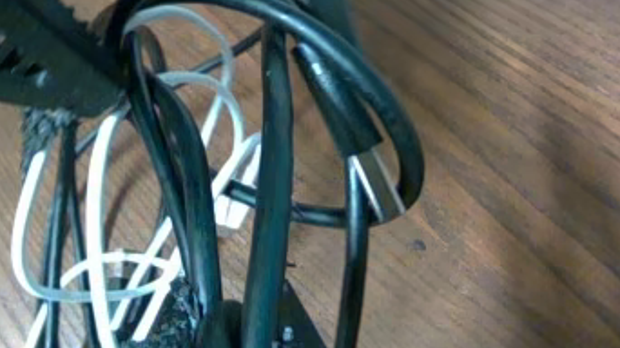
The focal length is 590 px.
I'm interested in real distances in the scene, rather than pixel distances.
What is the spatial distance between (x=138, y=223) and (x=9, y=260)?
63 mm

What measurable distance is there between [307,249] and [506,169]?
8.4cm

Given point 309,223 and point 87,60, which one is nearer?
point 87,60

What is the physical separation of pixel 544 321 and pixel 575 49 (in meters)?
0.114

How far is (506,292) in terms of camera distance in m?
0.228

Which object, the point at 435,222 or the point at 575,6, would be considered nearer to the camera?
the point at 435,222

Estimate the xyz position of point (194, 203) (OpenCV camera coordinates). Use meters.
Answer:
(-0.020, 0.005, 0.099)

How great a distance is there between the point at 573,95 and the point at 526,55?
0.082 feet

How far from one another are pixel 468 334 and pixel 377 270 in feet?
0.122

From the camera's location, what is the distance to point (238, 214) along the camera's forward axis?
24.6 cm

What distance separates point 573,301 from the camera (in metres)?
0.224

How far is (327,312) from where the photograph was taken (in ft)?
0.756

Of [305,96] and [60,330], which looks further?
[305,96]

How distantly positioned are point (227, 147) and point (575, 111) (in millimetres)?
142

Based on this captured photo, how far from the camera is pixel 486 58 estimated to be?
26.5 centimetres

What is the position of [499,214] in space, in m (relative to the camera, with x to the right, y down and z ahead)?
(0.070, 0.015, 0.238)

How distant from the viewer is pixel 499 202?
240 mm

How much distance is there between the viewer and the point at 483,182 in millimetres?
244

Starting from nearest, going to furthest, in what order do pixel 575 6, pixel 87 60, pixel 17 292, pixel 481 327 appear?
1. pixel 87 60
2. pixel 481 327
3. pixel 17 292
4. pixel 575 6

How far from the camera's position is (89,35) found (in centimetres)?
10.4

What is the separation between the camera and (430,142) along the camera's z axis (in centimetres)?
25.3

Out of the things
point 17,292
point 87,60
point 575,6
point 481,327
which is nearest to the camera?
point 87,60

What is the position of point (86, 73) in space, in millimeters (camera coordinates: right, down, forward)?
(-42, -19, 105)
